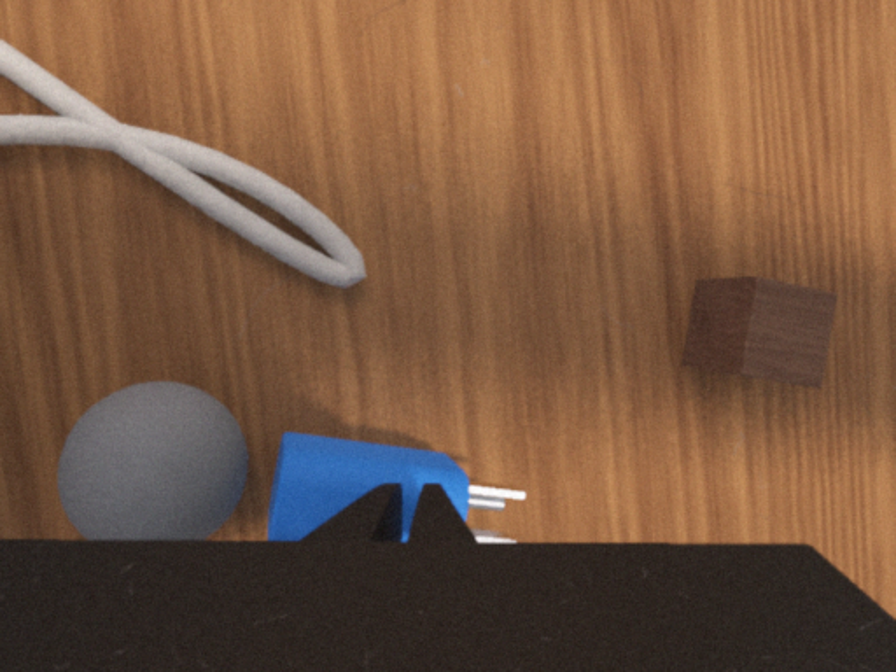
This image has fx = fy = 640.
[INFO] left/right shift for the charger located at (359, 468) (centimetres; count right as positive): -1.3
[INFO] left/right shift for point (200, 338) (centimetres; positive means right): -5.8
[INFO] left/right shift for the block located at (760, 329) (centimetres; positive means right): +9.5
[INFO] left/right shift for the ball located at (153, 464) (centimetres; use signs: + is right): -5.2
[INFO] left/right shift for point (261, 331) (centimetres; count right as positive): -4.3
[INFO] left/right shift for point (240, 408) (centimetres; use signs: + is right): -4.8
